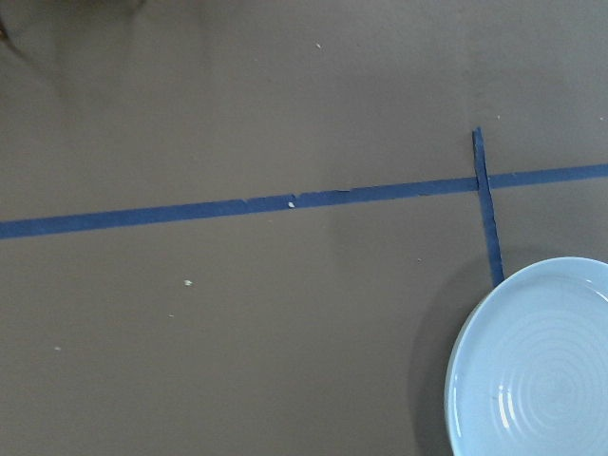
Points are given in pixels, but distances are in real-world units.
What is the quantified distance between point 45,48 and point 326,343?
0.800 feet

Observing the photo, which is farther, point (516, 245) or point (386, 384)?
point (516, 245)

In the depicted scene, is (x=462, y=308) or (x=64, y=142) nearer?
(x=64, y=142)

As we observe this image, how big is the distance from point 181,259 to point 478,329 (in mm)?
193

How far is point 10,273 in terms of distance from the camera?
242mm

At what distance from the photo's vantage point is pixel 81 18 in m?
0.266

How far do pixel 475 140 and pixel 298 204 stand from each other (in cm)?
13.6

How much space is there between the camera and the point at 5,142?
0.817 feet

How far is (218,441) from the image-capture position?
25.5 cm

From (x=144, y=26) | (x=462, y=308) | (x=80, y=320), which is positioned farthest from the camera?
(x=462, y=308)

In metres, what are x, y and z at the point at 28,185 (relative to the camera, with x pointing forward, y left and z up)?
(0.249, 0.156, 0.025)

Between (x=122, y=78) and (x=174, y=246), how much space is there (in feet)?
0.351

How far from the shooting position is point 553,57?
0.336m

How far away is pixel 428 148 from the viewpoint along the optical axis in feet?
0.999

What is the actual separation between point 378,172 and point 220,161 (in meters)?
0.103

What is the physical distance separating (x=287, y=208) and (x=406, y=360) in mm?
124

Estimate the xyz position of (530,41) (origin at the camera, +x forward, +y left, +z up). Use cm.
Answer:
(33.3, -17.1, 14.3)

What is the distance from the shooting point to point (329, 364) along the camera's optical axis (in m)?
0.273

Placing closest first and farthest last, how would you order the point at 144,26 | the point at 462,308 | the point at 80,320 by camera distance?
the point at 80,320 < the point at 144,26 < the point at 462,308

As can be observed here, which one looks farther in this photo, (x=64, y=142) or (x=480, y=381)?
(x=480, y=381)

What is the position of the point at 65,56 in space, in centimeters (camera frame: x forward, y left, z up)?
(26.1, 14.2, 10.3)

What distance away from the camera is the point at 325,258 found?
0.280 meters

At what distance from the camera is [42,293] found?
24.4 cm
